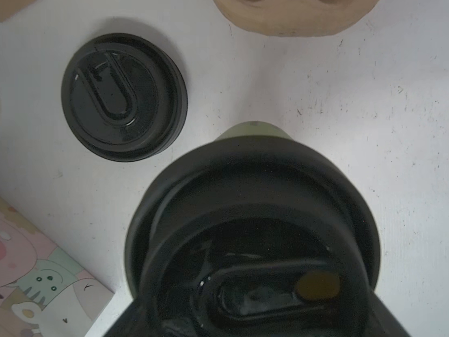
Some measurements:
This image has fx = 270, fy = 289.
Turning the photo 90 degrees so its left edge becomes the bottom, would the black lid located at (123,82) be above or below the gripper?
Below.

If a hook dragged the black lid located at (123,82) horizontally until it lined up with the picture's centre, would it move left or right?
Right.

